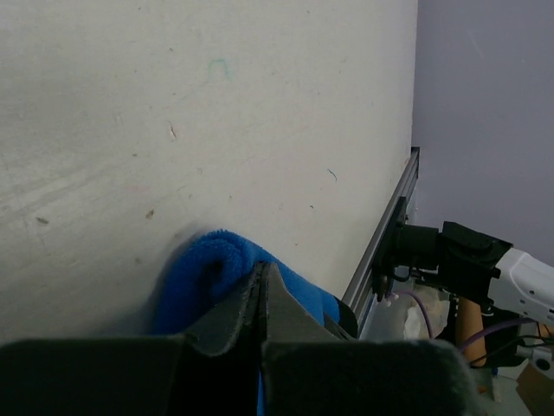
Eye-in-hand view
the point at column 115, row 300–the blue towel at column 207, row 269 distance:
0.034 m.
measured depth of the point at column 359, row 187:
0.346 m.
the blue towel at column 207, row 269 observed depth:
0.128 m.
camera-to-point at column 354, row 321 distance:
0.228 m.
deeper object, the point at column 109, row 256 vs the point at column 271, row 259:
The point at column 271, row 259.
